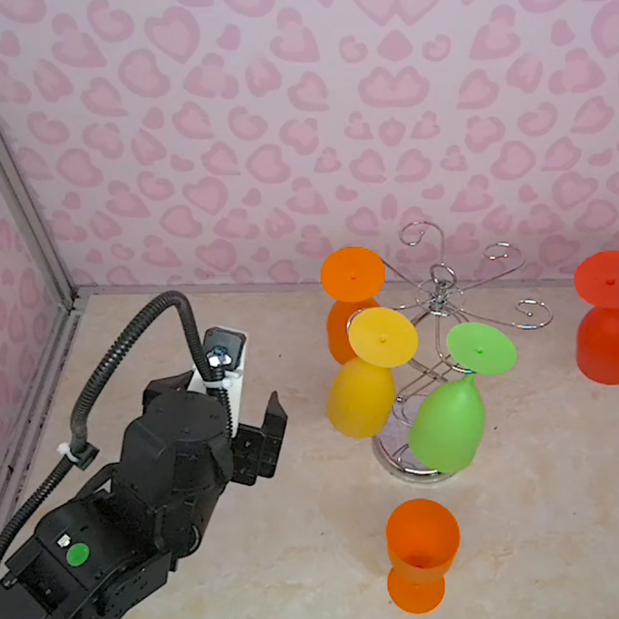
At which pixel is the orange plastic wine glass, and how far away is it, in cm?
(420, 530), 77.6 cm
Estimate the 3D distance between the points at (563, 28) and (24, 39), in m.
0.731
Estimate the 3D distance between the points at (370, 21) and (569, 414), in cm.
64.5
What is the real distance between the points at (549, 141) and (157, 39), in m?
0.594
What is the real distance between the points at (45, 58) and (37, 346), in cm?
49.0
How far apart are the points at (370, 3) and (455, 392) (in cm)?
53.4
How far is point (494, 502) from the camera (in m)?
0.963
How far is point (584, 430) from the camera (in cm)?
104.3
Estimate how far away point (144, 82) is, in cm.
96.5
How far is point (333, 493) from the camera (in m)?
0.973
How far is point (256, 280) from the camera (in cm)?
125.4
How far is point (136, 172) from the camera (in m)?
1.077
